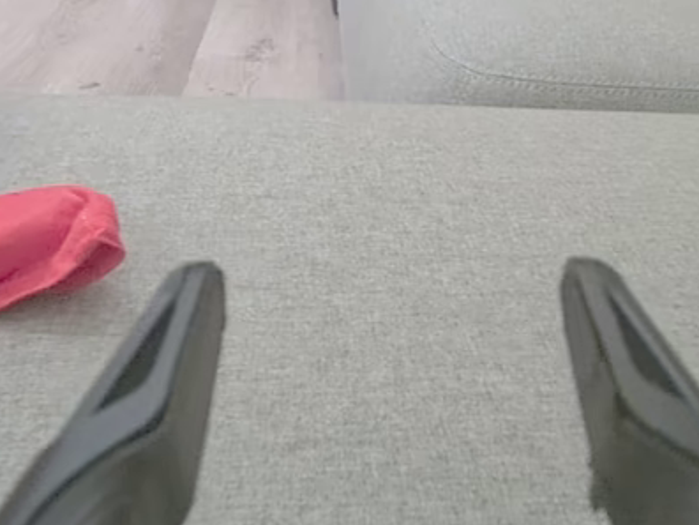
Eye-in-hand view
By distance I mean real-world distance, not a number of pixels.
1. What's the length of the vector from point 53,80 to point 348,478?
Approx. 1.338 meters
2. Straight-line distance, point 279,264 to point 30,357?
Approx. 0.084 meters
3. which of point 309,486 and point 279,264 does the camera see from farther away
Point 279,264
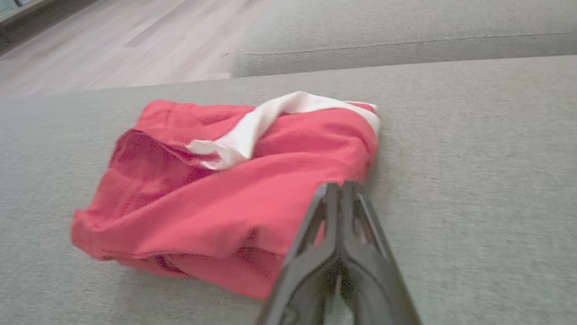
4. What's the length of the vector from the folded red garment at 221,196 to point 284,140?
Approx. 0.053 meters
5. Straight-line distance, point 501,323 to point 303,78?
Approx. 0.289 meters
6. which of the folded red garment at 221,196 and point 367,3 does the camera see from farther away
Point 367,3
